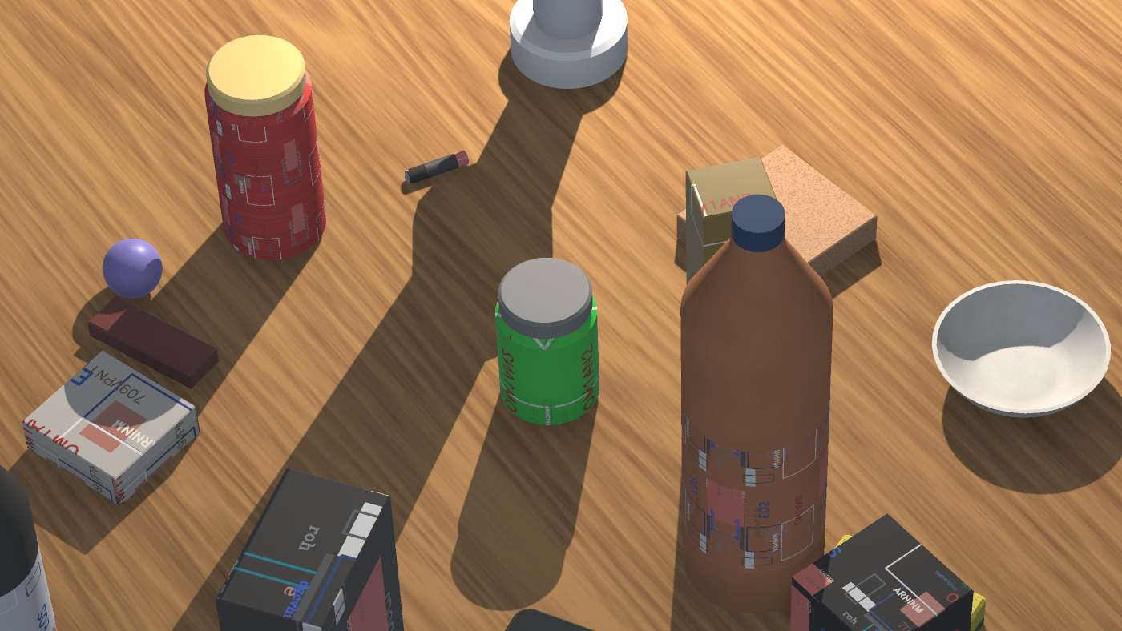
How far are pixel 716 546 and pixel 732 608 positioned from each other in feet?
0.184

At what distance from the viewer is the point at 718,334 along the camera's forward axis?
6.889ft

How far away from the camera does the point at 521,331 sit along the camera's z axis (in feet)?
7.589

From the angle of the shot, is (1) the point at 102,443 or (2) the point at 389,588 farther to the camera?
(1) the point at 102,443

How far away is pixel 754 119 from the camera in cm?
255.9

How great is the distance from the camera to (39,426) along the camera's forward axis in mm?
2354

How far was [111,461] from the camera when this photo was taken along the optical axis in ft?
7.652

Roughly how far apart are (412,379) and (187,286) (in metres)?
0.176

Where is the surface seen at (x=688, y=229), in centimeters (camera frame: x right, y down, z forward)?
(7.8, -5.3, 227.9)

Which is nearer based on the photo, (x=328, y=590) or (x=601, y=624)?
(x=328, y=590)

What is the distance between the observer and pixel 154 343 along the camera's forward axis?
2.415 meters

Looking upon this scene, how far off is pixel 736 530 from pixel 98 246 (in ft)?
1.755

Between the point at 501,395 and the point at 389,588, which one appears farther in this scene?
the point at 501,395

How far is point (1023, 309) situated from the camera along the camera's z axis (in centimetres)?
241.2

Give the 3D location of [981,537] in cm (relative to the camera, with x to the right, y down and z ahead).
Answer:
(26.3, 13.9, 230.5)

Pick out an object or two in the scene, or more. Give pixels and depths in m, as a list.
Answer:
- box (111, 428): 2.351 m

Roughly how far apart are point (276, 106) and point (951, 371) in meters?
0.467

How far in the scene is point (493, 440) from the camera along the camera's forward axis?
93.34 inches
